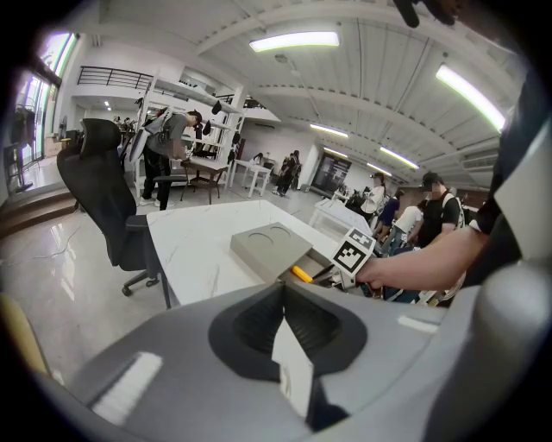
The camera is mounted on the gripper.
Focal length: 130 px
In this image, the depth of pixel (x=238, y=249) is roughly 14.5 inches.
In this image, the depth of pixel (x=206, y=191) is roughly 100.6 inches.
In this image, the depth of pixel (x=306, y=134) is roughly 183.0 inches.
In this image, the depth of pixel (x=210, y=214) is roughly 20.4 inches.
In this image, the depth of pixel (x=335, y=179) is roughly 197.3 inches.
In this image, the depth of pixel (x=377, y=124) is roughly 94.3 inches.
